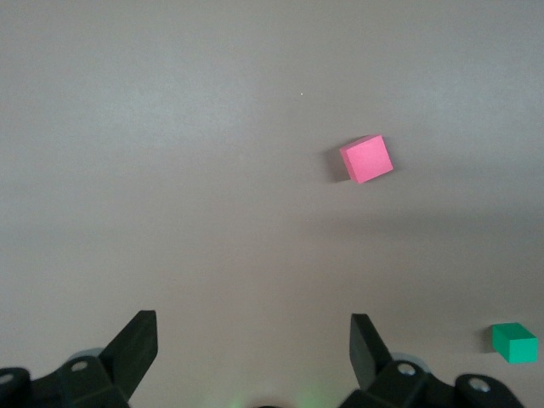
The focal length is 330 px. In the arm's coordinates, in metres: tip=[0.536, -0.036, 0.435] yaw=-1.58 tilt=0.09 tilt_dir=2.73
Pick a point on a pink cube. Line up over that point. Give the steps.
Pink cube: pixel (365, 156)
Where the gripper would land: (278, 199)
Gap right in the image ≈ 0.142 m
Gap up in the image ≈ 0.075 m
Image right, in the arm's axes = (cos(yaw), sin(yaw)) = (cos(-1.58), sin(-1.58)) = (-0.009, -1.000)
Image up, in the arm's axes = (-sin(yaw), cos(yaw)) = (1.000, -0.009)
Move = gap right × image right + gap up × image up = 0.142 × (-0.009, -1.000) + 0.075 × (1.000, -0.009) = (0.074, -0.143) m
Target = tip + move = (0.536, -0.036) + (0.074, -0.143) = (0.610, -0.179) m
Distance to move = √(0.074² + (-0.143)²) = 0.161 m
Already lined up (within 0.02 m)? 0.161 ≥ 0.02, so no
